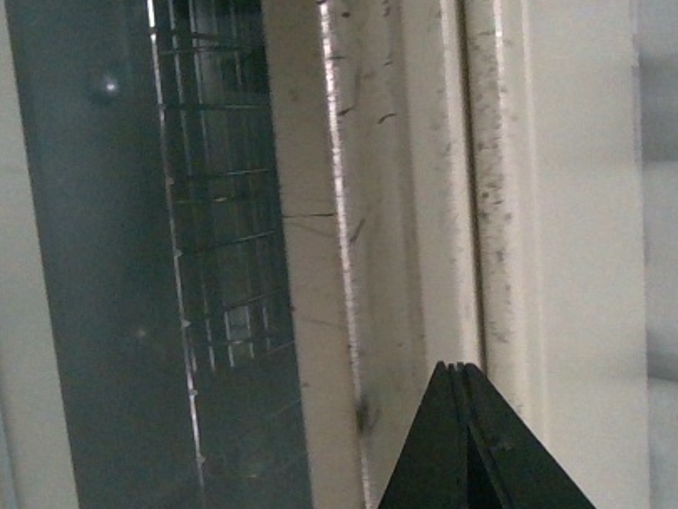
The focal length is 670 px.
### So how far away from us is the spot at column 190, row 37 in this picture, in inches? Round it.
roughly 11in

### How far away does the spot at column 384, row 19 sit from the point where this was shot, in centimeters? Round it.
roughly 11cm

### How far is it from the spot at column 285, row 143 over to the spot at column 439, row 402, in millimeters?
roughly 44mm

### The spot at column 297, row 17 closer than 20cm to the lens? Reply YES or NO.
YES

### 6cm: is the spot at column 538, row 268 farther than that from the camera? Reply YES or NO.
YES

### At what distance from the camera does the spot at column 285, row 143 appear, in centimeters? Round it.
roughly 10cm

